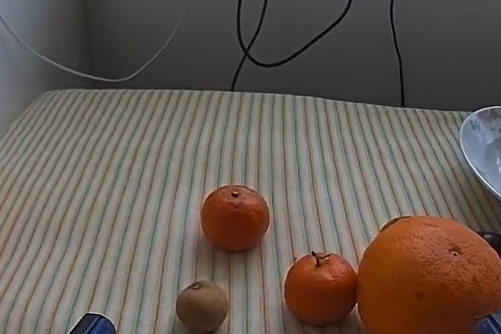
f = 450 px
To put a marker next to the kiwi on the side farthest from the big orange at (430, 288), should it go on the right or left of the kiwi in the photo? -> Left
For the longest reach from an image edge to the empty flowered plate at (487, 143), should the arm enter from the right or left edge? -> Left
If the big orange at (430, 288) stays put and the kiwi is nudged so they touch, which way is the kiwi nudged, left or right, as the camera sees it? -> Right
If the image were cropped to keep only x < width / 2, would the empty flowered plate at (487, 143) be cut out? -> Yes
